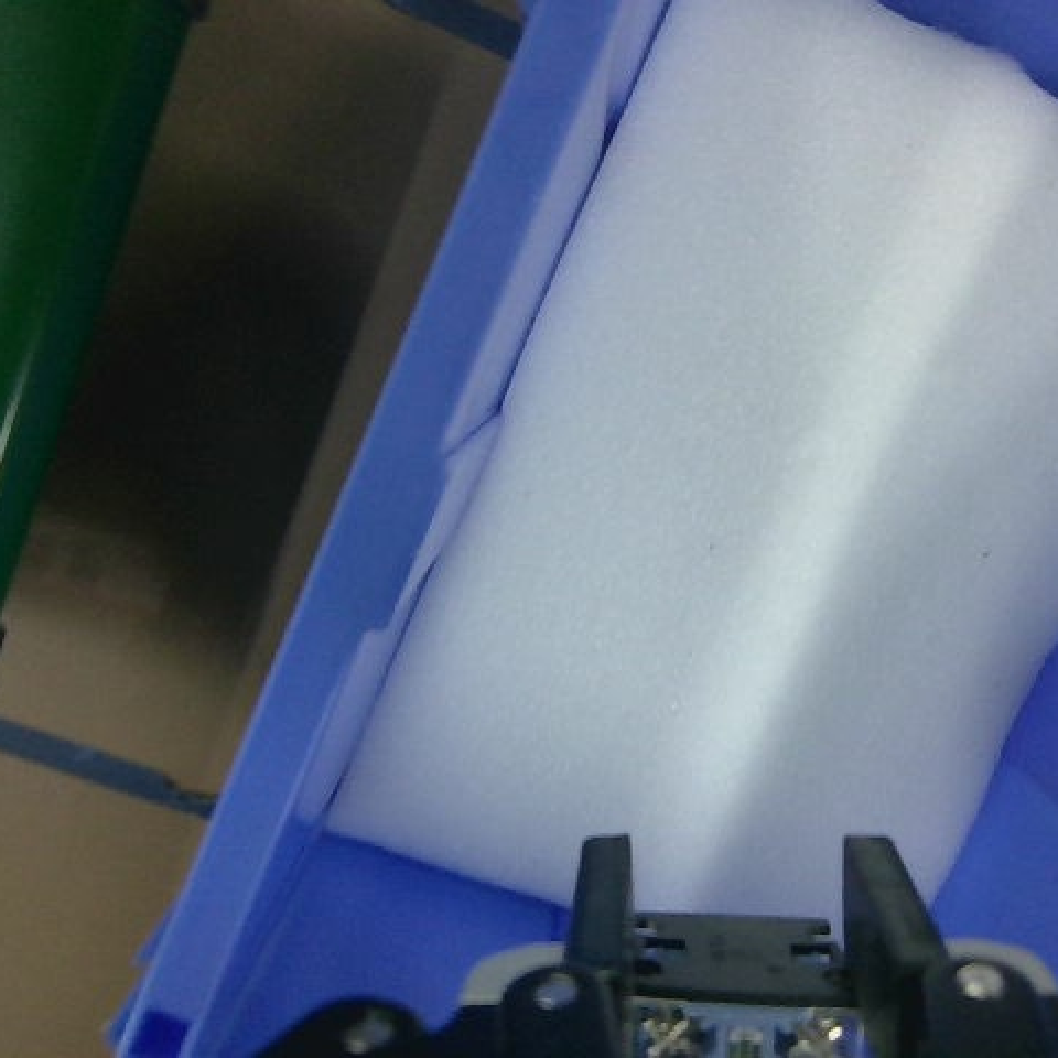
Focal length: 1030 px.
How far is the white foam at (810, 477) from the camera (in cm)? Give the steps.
True span ~ 24.2 cm
Edge pixels: (639, 876), (991, 56)
Span in pixels = sqrt((991 - 639)**2 + (876 - 56)**2) = 892 px
Distance from the camera = focal length * true span / span in pixels = 1030 * 24.2 / 892 = 27.9 cm
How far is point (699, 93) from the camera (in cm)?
26.1
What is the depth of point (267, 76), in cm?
27.7
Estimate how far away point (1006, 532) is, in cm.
28.9
